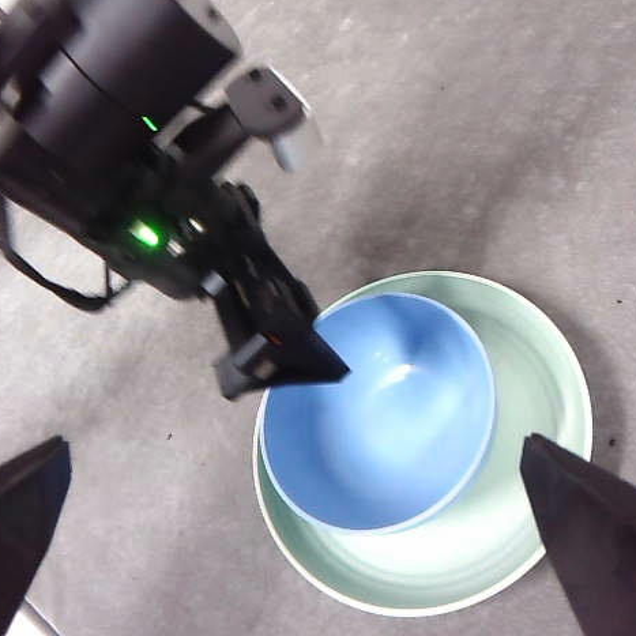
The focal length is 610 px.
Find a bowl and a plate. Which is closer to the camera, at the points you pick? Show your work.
Bowl: pixel (380, 418), depth ~ 38.2 cm
Plate: pixel (500, 519), depth ~ 32.8 cm
Depths: 32.8 < 38.2
Closer to the camera: plate
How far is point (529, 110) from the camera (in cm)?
44.6
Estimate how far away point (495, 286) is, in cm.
36.3
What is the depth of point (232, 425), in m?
0.44
